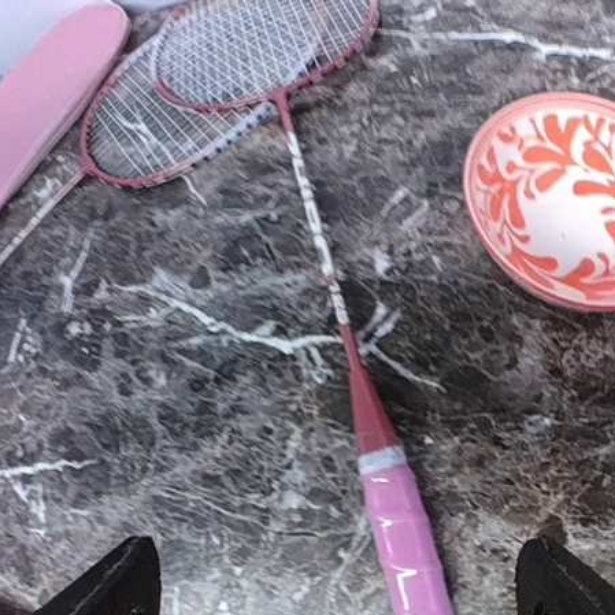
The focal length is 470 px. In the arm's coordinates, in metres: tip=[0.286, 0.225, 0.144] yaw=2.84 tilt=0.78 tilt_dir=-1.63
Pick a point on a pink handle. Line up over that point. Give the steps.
Pink handle: at (402, 530)
Where the gripper would land: (397, 520)
Error right in the image ≈ 0.003 m
Error up in the image ≈ -0.005 m
Image right, in the arm's axes = (cos(yaw), sin(yaw)) = (cos(2.84), sin(2.84)) = (-0.955, 0.297)
Image up, in the arm's axes = (-sin(yaw), cos(yaw)) = (-0.297, -0.955)
Move = error right · image right + error up · image up = 0.003 · (-0.955, 0.297) + (-0.005) · (-0.297, -0.955) = (-0.001, 0.006) m
Goal = tip + move = (0.286, 0.225) + (-0.001, 0.006) = (0.285, 0.231) m
Distance to move = √((-0.001)² + 0.006²) = 0.006 m
Already lined up (within 0.02 m)? 0.006 < 0.02, so yes
